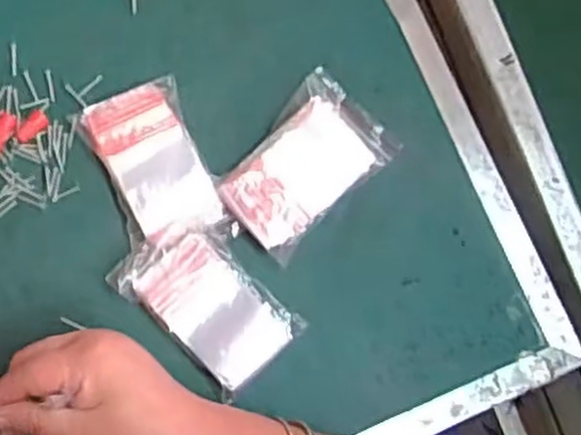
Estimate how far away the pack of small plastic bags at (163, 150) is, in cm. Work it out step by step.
Edges: (122, 92), (180, 234)
Actual size ~ 9.9 cm
Apparent size = sqrt((180 - 122)**2 + (234 - 92)**2) = 153 px
Focal length ~ 770 px
Depth = focal length * actual size / apparent size = 770 * 9.9 / 153 = 49.8 cm
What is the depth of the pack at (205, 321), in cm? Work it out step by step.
Edges: (142, 243), (267, 364)
Actual size ~ 11.1 cm
Apparent size = sqrt((267 - 142)**2 + (364 - 243)**2) = 174 px
Depth = focal length * actual size / apparent size = 770 * 11.1 / 174 = 49.1 cm
